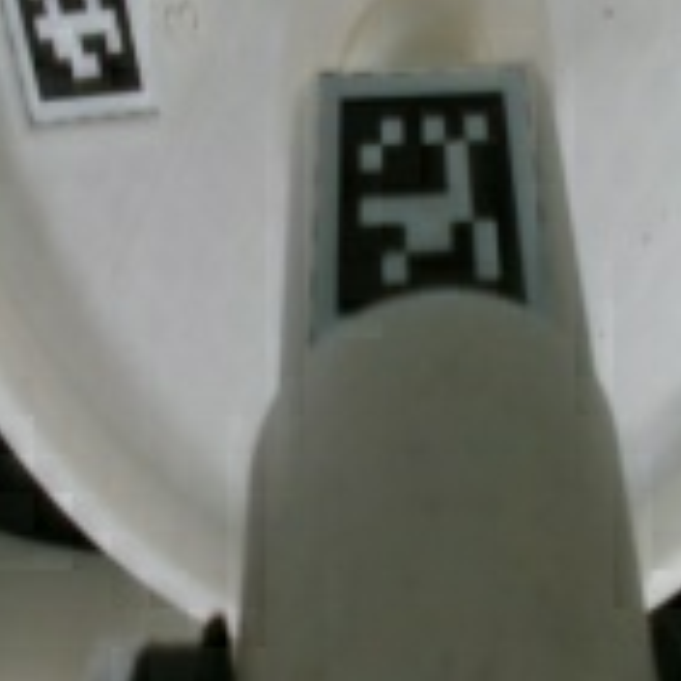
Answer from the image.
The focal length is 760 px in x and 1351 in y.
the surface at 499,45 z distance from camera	11cm
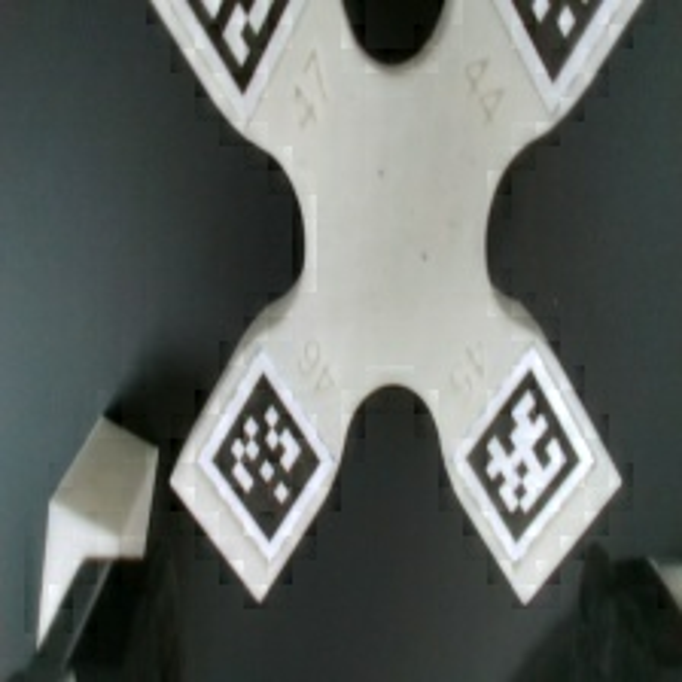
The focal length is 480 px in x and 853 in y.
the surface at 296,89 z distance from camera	10cm
